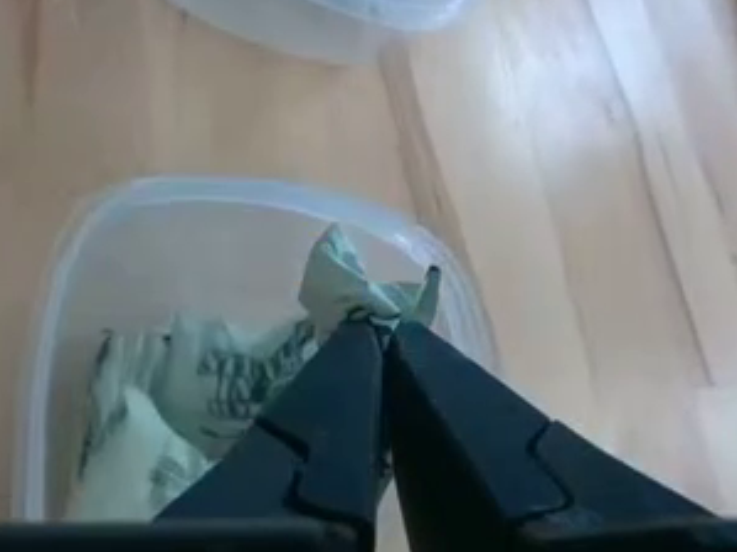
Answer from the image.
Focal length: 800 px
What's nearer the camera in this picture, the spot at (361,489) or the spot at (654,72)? The spot at (361,489).
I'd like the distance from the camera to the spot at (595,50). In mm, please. 306 mm.
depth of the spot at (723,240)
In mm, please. 307 mm.
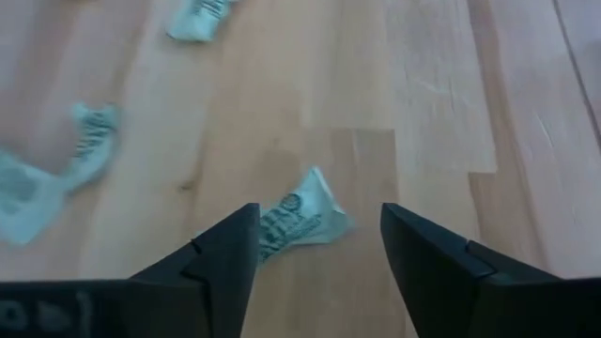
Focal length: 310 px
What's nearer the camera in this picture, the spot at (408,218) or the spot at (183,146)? The spot at (408,218).
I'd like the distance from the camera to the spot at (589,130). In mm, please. 132 mm.
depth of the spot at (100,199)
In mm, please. 135 mm.
